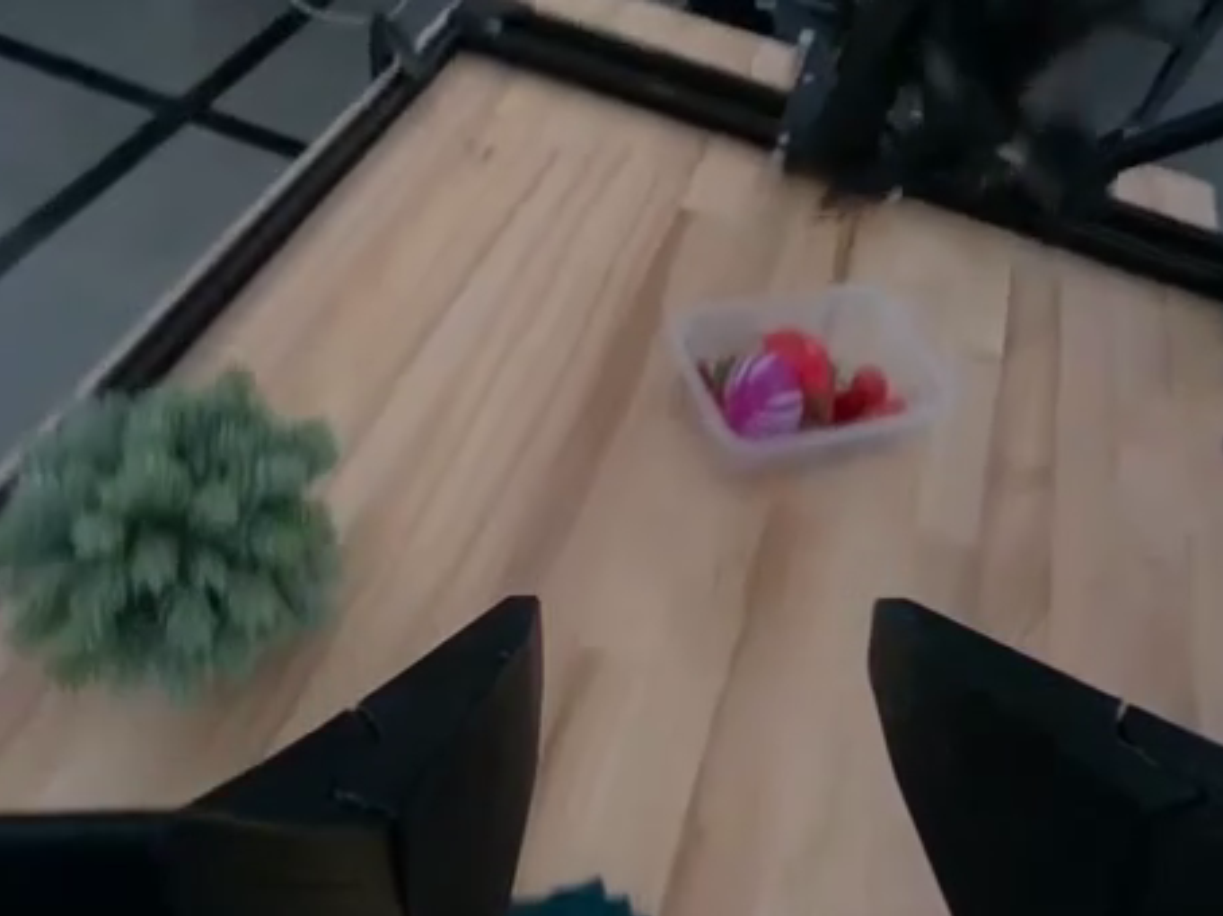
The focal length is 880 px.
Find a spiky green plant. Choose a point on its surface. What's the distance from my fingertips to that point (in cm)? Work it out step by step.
Where the fingertips would meet: at (709, 645), depth ≈ 11.0 cm
Spiky green plant: at (152, 548), depth ≈ 34.9 cm
Ahead = object depth - fingertip depth = 34.9 - 11.0 = 23.9 cm
Right of the fingertips ≈ -20.2 cm
Down from the fingertips ≈ 0.3 cm
Total distance = √(ahead² + right² + down²) = √(23.9² + (-20.2)² + 0.3²) = 31.3 cm
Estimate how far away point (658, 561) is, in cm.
52.7
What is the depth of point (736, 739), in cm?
47.1
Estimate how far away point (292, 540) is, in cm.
37.6
